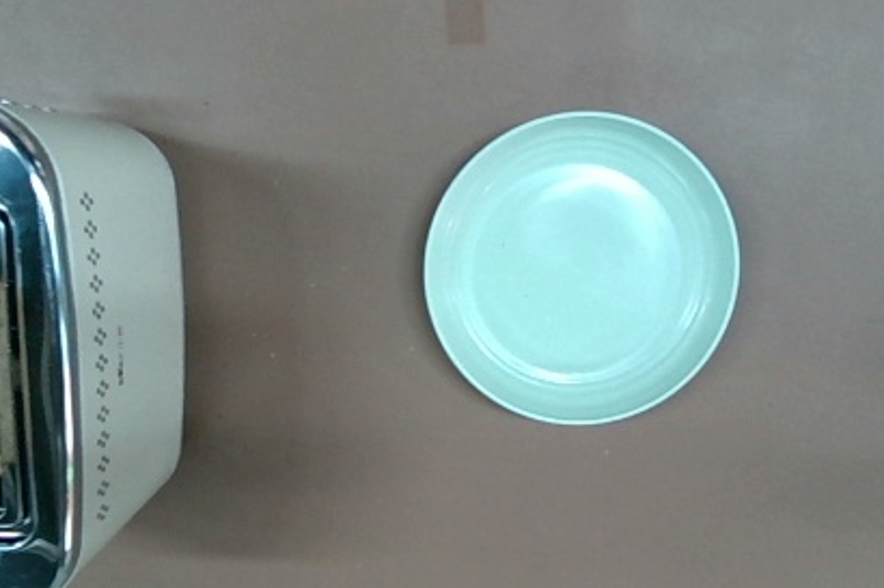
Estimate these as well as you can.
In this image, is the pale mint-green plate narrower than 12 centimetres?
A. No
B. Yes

A. No

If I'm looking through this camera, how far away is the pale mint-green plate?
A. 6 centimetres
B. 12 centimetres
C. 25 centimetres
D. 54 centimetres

D. 54 centimetres

